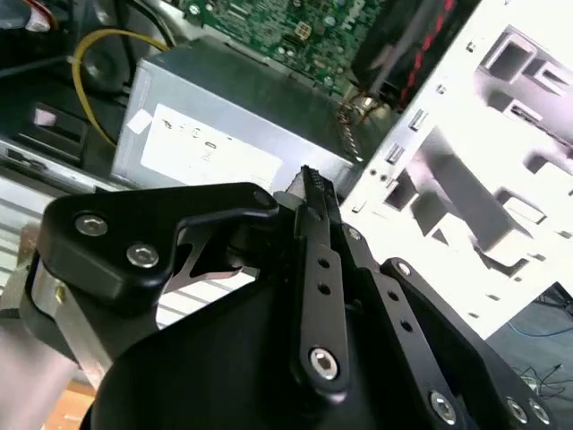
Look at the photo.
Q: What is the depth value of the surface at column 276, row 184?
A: 227 millimeters
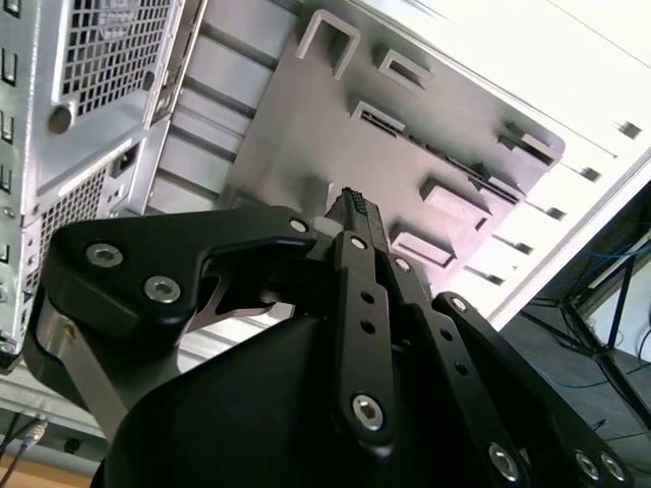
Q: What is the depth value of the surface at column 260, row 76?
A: 289 millimeters
